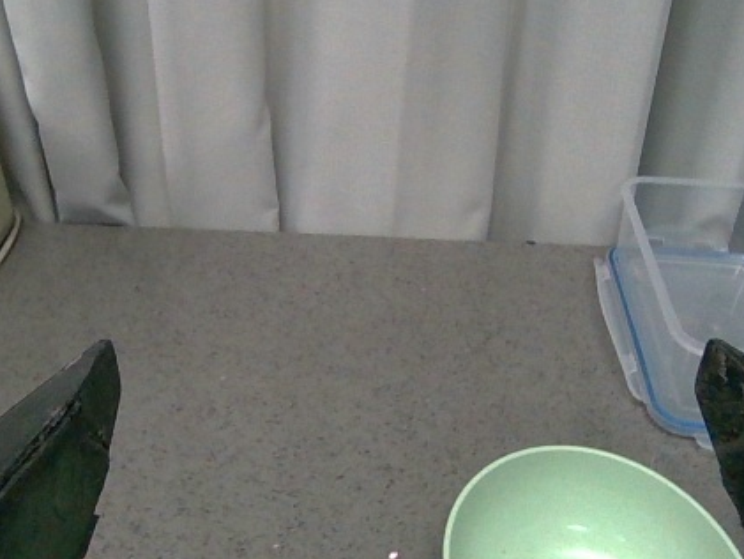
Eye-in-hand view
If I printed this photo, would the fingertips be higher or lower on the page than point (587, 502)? Higher.
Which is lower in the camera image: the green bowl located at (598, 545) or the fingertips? The green bowl located at (598, 545).
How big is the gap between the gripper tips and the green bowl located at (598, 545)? Approximately 13.2 in.
